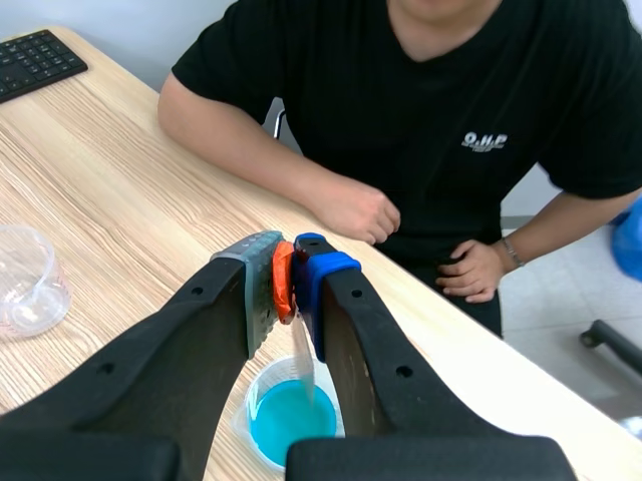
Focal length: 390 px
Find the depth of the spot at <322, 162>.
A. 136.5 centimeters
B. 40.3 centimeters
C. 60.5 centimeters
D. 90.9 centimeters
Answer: C.
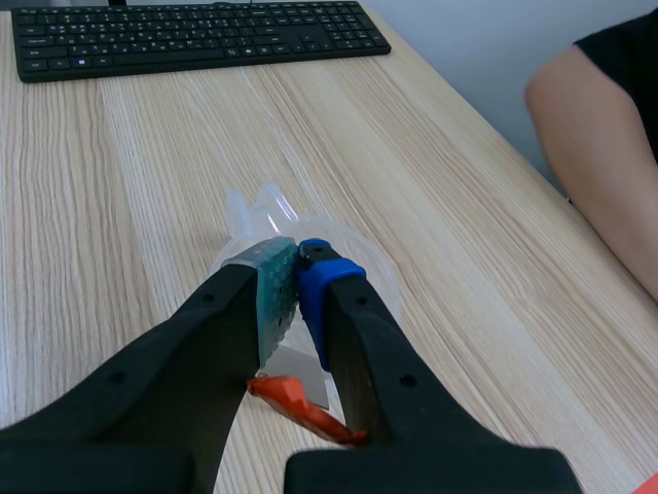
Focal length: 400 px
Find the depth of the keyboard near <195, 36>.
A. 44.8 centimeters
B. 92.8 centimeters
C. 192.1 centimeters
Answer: A.
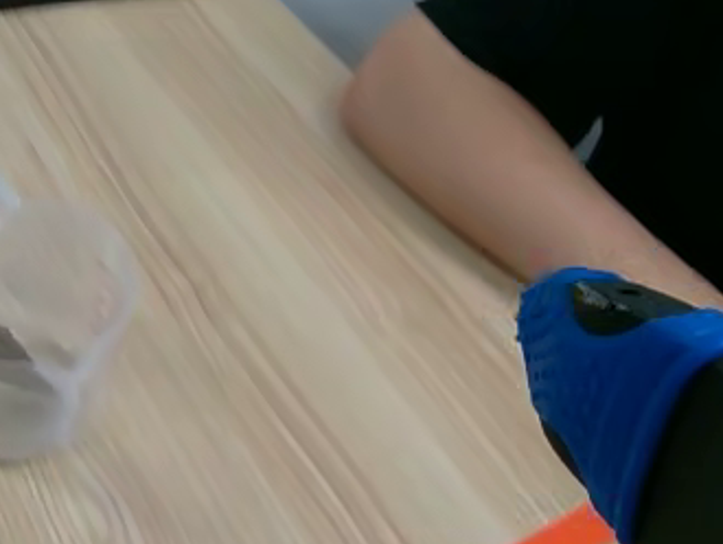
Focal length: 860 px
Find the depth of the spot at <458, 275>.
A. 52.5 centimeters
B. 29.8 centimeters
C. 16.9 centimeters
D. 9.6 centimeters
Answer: A.
